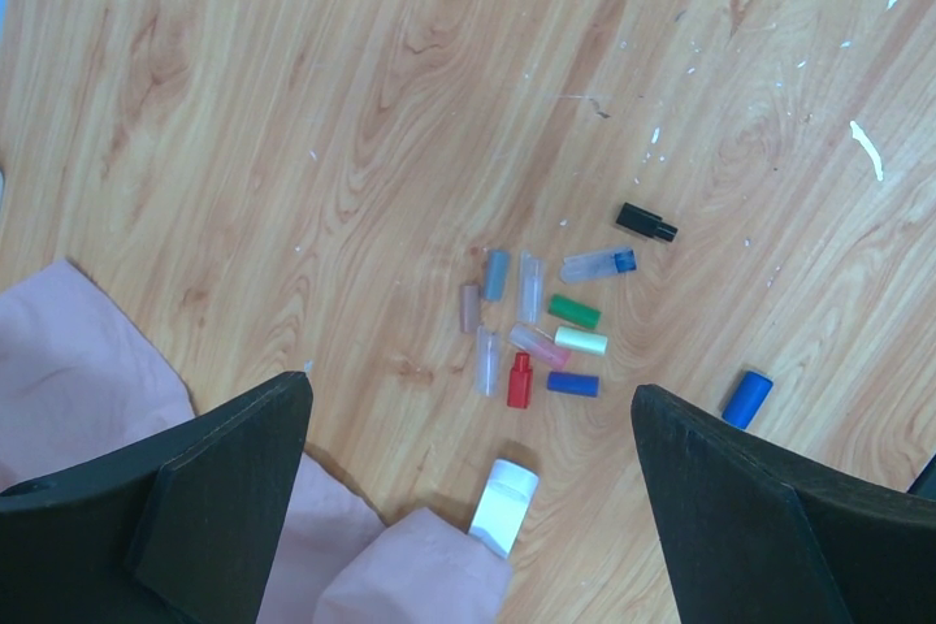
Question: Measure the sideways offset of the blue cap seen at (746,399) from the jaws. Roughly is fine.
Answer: Right 15 centimetres

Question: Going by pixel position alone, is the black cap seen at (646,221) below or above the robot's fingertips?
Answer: Above

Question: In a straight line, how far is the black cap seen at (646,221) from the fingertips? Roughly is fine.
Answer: ~21 centimetres

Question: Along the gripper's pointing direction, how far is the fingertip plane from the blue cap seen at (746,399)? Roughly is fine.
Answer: ~9 centimetres

